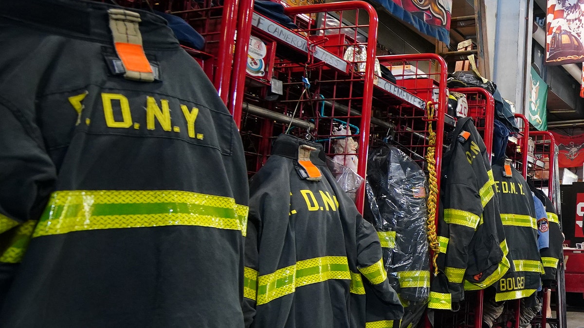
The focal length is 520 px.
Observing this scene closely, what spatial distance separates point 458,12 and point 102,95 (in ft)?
25.6

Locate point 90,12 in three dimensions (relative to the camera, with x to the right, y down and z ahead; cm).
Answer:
(-45, -34, 116)

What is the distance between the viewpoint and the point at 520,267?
430 cm

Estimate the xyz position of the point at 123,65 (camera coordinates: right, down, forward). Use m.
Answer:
(-0.38, -0.22, 1.16)

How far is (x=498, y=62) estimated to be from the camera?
7.95m

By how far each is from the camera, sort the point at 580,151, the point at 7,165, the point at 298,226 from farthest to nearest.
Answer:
the point at 580,151 → the point at 298,226 → the point at 7,165

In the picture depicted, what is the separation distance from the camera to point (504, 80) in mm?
7789

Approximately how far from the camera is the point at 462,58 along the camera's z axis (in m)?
6.63

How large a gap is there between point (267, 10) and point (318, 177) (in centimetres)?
70

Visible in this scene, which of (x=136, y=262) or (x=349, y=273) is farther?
(x=349, y=273)

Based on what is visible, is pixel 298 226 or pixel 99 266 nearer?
pixel 99 266

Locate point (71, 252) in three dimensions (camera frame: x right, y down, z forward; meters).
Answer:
(-0.44, 0.18, 1.03)

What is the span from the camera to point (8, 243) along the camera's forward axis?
1.00 meters

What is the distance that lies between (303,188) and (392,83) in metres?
1.14

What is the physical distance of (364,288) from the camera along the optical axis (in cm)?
222

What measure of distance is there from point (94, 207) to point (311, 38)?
2056mm

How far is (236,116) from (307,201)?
481mm

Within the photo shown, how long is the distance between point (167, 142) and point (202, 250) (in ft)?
0.86

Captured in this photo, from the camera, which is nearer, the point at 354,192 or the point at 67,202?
the point at 67,202

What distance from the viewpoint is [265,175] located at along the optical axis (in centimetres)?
198

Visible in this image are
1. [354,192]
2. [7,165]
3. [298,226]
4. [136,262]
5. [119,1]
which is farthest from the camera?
[354,192]

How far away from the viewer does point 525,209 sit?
4.46m

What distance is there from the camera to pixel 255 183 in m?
1.97
